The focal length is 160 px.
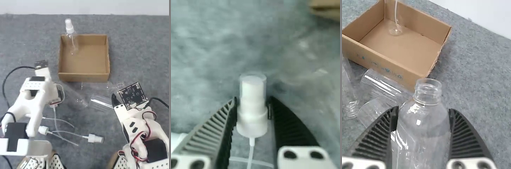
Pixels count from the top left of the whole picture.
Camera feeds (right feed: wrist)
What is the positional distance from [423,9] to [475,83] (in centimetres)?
26.0

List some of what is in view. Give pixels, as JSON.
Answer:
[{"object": "clear held bottle", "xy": [427, 93]}]

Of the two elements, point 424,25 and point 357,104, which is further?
point 424,25

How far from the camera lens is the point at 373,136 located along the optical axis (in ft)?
0.312

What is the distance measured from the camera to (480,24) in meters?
0.458

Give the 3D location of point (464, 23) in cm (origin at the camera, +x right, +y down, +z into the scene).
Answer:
(10.6, -17.1, 44.2)

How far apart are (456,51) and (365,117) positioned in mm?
240

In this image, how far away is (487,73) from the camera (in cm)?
34.9

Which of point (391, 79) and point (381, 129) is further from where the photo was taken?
point (391, 79)

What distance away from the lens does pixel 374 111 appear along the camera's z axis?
0.834 feet

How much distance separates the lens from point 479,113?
0.290m

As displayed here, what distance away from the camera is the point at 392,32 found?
36.0 centimetres

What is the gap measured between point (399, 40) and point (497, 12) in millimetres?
277

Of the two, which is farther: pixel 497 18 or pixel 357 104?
pixel 497 18

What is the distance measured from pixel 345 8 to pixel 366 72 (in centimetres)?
20.0

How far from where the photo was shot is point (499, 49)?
1.352 ft

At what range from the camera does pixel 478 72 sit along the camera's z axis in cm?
34.4

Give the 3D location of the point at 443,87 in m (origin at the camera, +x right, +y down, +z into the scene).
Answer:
(0.033, 0.005, 0.305)
